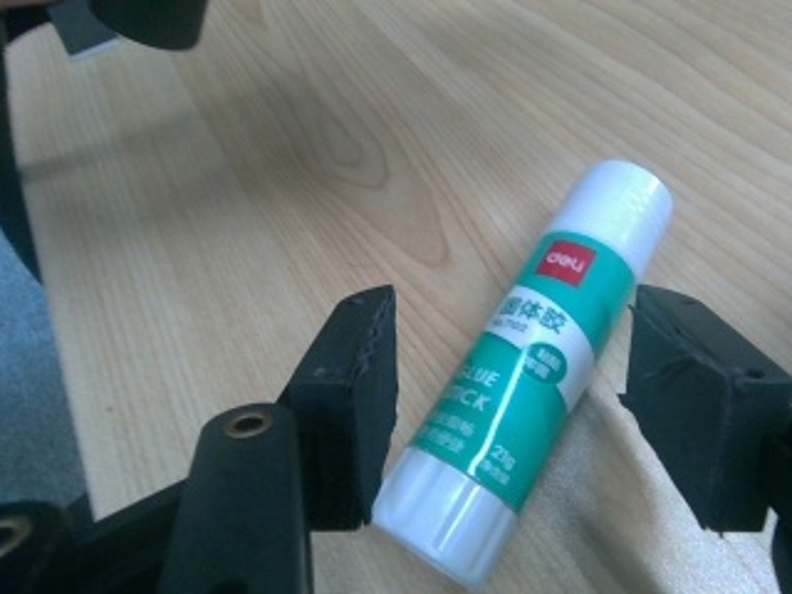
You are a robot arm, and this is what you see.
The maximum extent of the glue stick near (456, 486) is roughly 9.5 cm.
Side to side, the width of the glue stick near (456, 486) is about 2.4 cm.
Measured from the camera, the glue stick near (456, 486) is 9.5 cm away.
